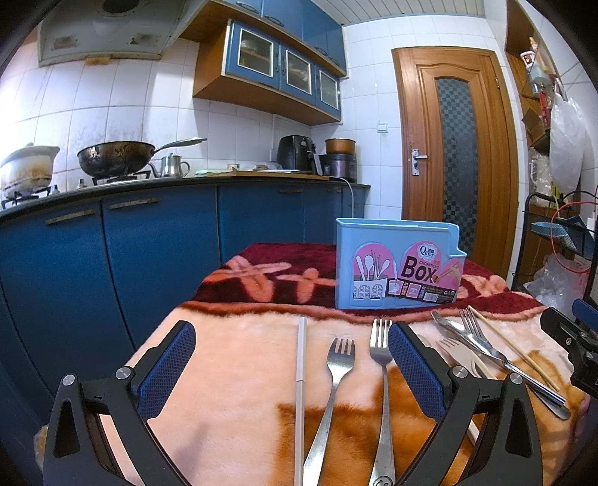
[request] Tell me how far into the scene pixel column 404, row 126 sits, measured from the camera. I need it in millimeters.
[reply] 1278mm.
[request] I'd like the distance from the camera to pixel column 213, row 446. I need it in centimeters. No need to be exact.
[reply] 10cm.
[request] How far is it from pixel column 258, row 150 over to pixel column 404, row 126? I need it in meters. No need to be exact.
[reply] 1.02m.
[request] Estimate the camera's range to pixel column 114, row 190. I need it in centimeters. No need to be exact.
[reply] 45cm.
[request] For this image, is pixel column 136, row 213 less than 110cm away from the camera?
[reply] Yes.
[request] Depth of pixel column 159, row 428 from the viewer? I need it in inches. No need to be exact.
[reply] 4in.
